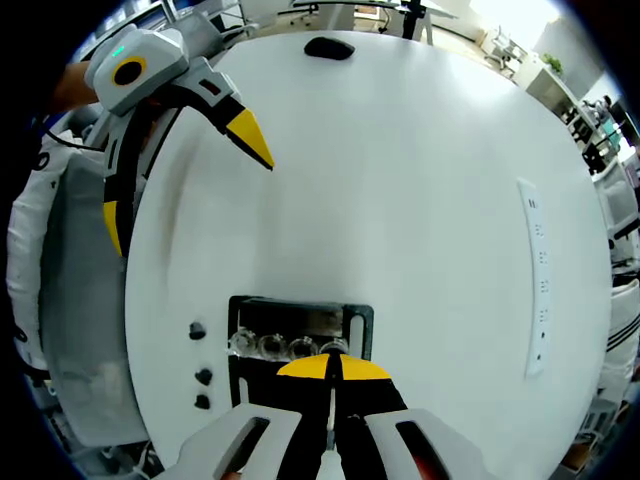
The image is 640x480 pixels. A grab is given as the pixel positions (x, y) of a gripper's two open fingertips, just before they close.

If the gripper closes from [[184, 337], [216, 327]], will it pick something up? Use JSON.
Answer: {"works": true}

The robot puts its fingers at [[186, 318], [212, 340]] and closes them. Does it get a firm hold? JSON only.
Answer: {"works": true}

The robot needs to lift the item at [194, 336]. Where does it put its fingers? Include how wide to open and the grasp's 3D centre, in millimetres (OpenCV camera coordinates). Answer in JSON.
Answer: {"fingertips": [[193, 312], [204, 349]], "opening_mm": 40, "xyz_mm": [-138, 79, 182]}

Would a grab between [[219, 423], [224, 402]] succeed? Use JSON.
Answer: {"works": false, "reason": "misses"}

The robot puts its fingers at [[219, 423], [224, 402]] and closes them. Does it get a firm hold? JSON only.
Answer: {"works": false, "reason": "misses"}

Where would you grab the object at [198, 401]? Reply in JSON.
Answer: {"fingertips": [[201, 411], [206, 391]]}

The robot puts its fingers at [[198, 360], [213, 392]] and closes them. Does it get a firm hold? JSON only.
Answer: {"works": true}

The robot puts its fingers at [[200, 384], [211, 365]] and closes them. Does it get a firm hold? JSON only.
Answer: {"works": true}

